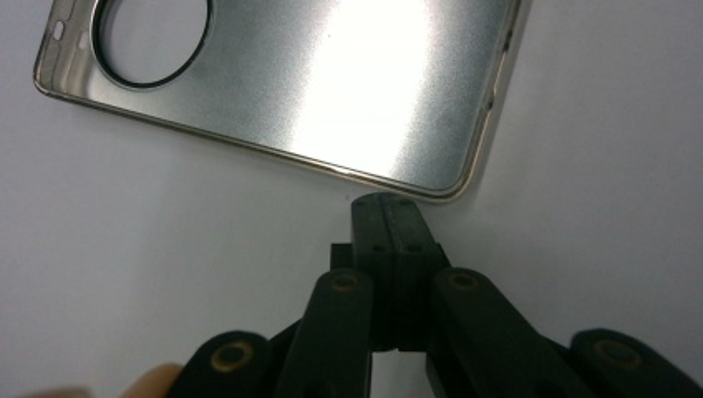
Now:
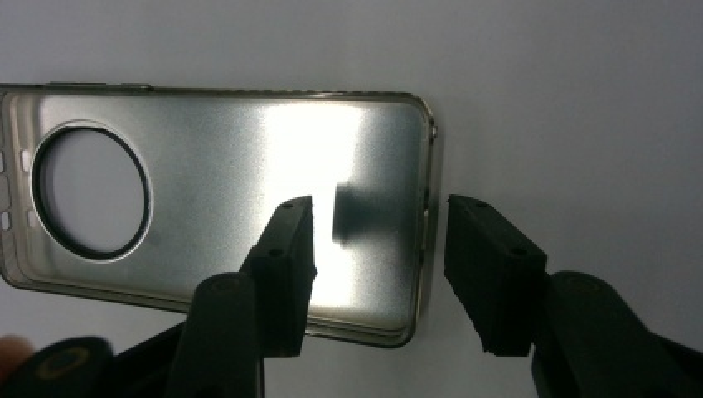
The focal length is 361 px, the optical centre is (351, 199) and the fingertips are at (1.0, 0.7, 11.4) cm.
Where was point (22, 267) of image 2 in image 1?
[55, 81]
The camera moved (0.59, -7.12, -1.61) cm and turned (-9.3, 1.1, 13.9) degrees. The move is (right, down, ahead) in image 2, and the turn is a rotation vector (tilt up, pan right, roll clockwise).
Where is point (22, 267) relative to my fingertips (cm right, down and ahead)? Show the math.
Same point in image 1: (55, 81)
Lens distortion: small
Corrected for the turn = (55, 81) rotated by (9.3, -1.1, -13.9) degrees = (-1, 93)
Parallax in y = 93 - 267 = -174 px
Pixels from centre = 93 - 199 = -106 px
Depth = (focal length · move down - pixels from centre · move ahead) / parallax = (361 · (-7.12) - (-106) · (-1.61)) / (-174) = (-2570.32 - 170.66) / (-174) = -2740.98 / (-174) = 15.8 cm
Right of the camera ≈ -14.6 cm
Down from the camera ≈ 3.0 cm
Offset = (right, down, depth) - fingertips = (-14.6, 3.0, 15.8) - (1.0, 0.7, 11.4) = (-15.6, 2.3, 4.4) cm
If I closed now, would that point be between the fingertips? no
